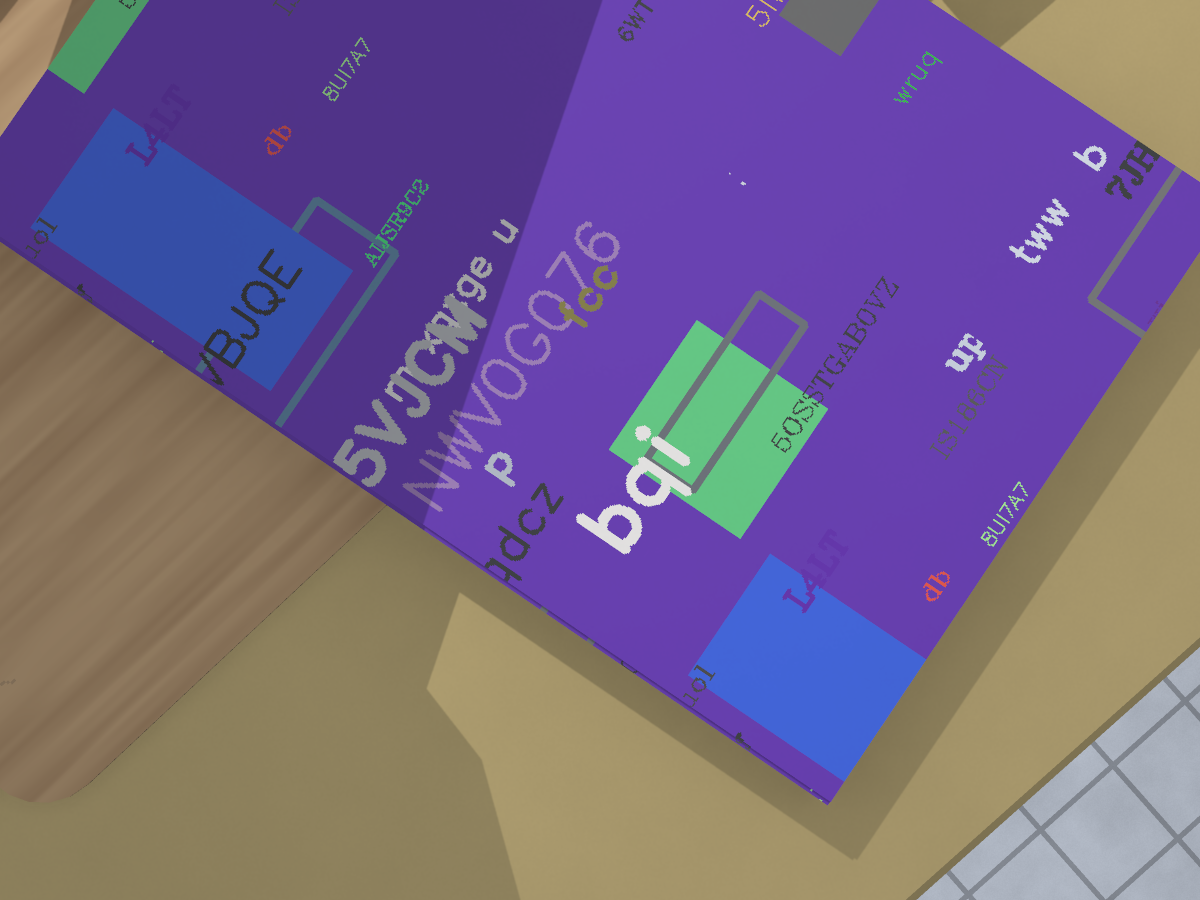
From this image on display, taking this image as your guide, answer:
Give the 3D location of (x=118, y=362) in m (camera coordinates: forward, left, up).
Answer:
(0.517, 0.107, 0.020)

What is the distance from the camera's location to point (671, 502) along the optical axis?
19.59 inches

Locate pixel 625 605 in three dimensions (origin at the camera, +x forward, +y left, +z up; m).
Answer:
(0.497, -0.005, -0.033)

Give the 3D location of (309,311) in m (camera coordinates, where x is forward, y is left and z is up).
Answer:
(0.499, 0.063, 0.030)

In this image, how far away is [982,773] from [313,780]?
149 millimetres

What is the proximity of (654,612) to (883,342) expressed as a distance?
7.6 centimetres

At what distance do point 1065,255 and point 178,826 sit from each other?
23.1 cm

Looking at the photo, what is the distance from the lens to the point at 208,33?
1.648 feet

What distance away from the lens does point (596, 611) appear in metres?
0.497

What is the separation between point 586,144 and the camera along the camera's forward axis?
1.644 ft

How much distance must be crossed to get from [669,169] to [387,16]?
7.0cm

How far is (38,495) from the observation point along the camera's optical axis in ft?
1.692

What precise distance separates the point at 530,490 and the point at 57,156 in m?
0.125

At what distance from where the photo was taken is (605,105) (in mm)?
501

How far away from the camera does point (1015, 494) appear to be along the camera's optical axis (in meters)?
0.498

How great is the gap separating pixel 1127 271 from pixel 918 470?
0.062 meters

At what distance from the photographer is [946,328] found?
499 millimetres

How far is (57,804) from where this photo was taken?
51.4 centimetres
